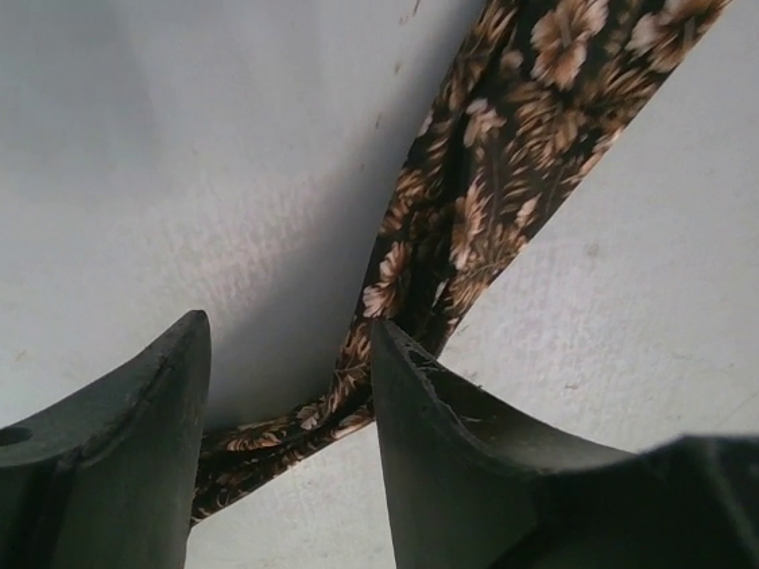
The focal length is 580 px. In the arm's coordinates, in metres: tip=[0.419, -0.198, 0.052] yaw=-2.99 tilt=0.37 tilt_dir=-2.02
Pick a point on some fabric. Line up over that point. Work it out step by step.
Fabric: at (605, 6)
Where the gripper would land: (259, 250)
Error right in the image: about 0.094 m
Error up in the image: about 0.070 m
Image right, in the arm's axes = (cos(yaw), sin(yaw)) = (cos(-2.99), sin(-2.99)) = (-0.989, -0.151)
Image up, in the arm's axes = (-sin(yaw), cos(yaw)) = (0.151, -0.989)
Move = error right * image right + error up * image up = 0.094 * (-0.989, -0.151) + 0.070 * (0.151, -0.989) = (-0.082, -0.083) m
New position = tip + move = (0.419, -0.198) + (-0.082, -0.083) = (0.337, -0.281) m
Length of the move = sqrt((-0.082)^2 + (-0.083)^2) = 0.117 m
Already lined up (within 0.02 m)? 0.117 >= 0.02, so no
